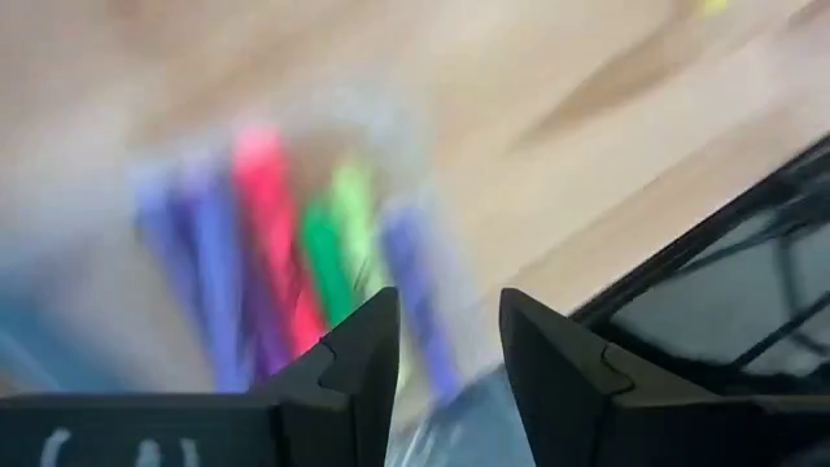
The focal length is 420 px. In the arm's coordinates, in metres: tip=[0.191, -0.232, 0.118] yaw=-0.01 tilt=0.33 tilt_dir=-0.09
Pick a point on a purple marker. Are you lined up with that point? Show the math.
Purple marker: pixel (402, 238)
Spot straight below the gripper: (363, 195)
Offset right in the image ≈ 0.020 m
Offset up in the image ≈ -0.026 m
Image right, in the arm's axes = (cos(yaw), sin(yaw)) = (cos(-0.01), sin(-0.01)) = (1.000, -0.010)
Image up, in the arm's axes = (-sin(yaw), cos(yaw)) = (0.010, 1.000)
Move = offset right × image right + offset up × image up = 0.020 × (1.000, -0.010) + (-0.026) × (0.010, 1.000) = (0.020, -0.026) m
Target = tip + move = (0.191, -0.232) + (0.020, -0.026) = (0.211, -0.258) m
Length of the move = √(0.020² + (-0.026)²) = 0.033 m
Lined up (within 0.02 m)? 0.033 ≥ 0.02, so no
